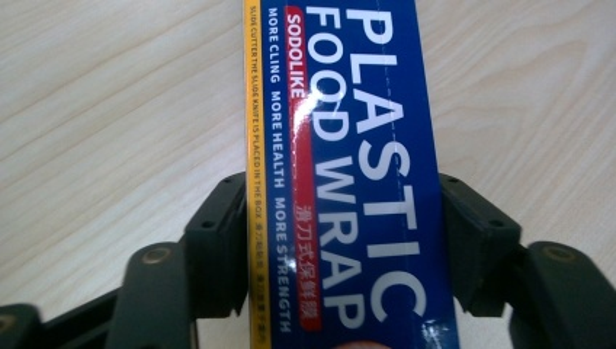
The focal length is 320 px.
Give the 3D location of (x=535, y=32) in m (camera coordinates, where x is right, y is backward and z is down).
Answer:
(0.121, -0.165, -0.075)

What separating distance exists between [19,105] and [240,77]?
89 mm

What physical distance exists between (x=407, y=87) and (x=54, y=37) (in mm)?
147

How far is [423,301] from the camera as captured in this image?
3.21 inches

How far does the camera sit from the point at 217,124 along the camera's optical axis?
135mm

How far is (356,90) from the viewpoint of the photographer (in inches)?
3.60

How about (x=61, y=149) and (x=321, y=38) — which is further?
(x=61, y=149)

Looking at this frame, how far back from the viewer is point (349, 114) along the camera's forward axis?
0.090m

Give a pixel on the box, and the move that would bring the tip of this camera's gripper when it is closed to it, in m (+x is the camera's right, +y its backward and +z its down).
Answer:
[349,146], offset (0.001, 0.024, -0.014)

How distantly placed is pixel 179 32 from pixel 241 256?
112 mm

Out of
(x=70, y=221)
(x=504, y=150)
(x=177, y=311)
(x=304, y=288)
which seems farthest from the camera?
(x=504, y=150)

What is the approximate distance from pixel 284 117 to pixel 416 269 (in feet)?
0.180

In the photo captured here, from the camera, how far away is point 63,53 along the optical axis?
132 millimetres

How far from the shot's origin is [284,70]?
0.298 ft

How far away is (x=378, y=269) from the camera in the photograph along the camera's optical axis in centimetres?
8.2

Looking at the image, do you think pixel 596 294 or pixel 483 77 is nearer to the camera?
pixel 596 294

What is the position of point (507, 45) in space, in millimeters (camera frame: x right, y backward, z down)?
(104, -161, -66)

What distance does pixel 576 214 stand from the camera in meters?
0.149
